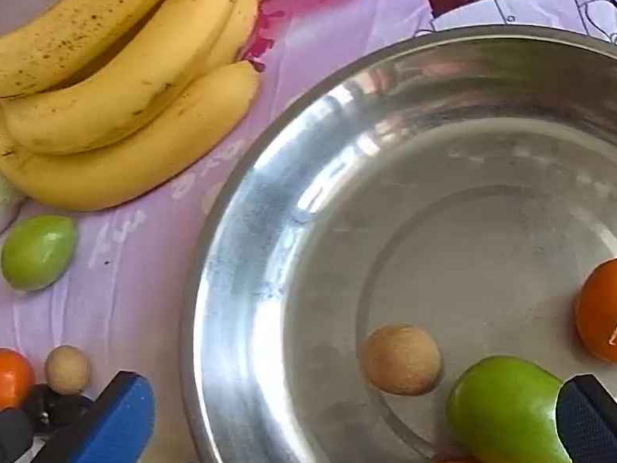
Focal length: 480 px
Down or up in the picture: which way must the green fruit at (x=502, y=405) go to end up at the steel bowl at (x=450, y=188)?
Up.
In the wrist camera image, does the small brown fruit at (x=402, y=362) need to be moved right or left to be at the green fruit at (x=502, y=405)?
Right.
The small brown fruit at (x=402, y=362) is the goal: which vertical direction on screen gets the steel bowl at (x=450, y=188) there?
Down.
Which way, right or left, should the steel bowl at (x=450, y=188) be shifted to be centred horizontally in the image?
Left.
